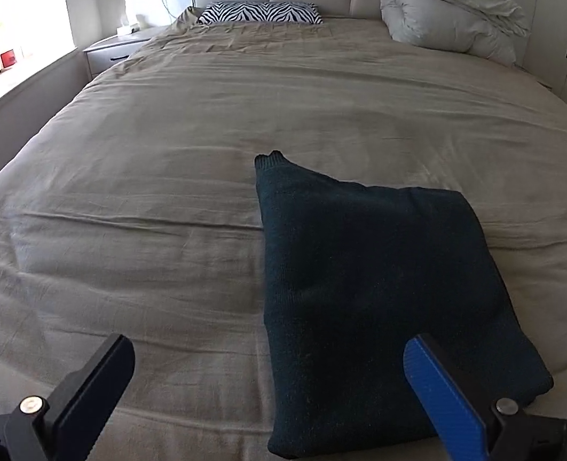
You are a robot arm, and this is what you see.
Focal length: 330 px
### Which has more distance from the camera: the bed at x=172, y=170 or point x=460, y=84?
Point x=460, y=84.

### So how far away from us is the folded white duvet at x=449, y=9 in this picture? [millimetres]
987 millimetres.

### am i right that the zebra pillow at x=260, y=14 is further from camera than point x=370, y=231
Yes.

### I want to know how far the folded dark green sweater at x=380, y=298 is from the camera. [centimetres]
23.9 centimetres.

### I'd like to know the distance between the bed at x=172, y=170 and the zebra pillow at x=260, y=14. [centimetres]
133.1 centimetres.

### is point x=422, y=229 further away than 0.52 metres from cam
No.

